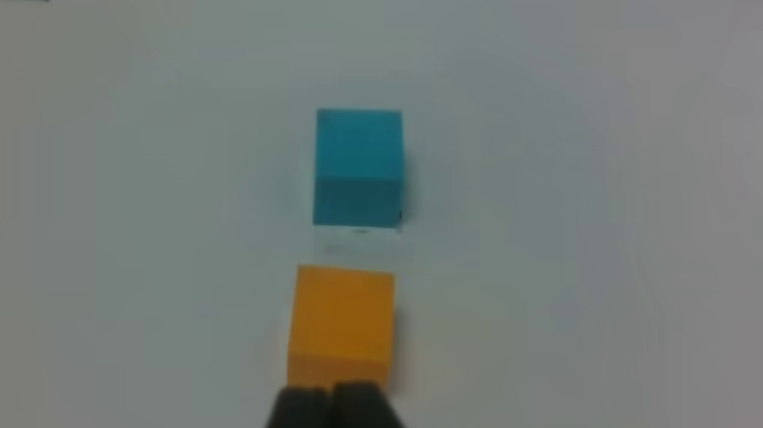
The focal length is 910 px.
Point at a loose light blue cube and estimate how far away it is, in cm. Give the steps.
Position in the image: (358, 165)
Opposite edges: (358, 228), (361, 111)
Apparent size = sqrt((361 - 358)^2 + (228 - 111)^2) = 117 px
Actual size ≈ 5.5 cm
Distance from the camera = focal length * actual size / apparent size = 910 * 5.5 / 117 = 42.8 cm
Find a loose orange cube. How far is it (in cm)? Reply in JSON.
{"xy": [341, 325], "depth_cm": 36.1}
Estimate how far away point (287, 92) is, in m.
0.485
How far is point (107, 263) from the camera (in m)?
0.415
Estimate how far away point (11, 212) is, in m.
0.430
